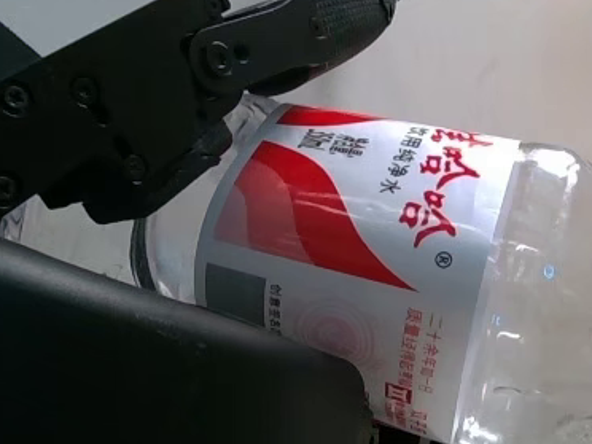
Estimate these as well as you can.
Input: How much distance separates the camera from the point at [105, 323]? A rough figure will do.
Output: Approximately 0.06 m.
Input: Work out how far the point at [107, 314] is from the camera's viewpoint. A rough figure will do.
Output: Approximately 0.06 m.
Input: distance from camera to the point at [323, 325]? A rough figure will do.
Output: Approximately 0.10 m.
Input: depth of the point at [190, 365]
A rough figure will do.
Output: Approximately 0.06 m.
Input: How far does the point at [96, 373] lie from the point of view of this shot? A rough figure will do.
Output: Approximately 0.06 m.
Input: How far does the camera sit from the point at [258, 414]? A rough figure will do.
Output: Approximately 0.07 m.
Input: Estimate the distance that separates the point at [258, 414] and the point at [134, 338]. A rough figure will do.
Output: Approximately 0.02 m.
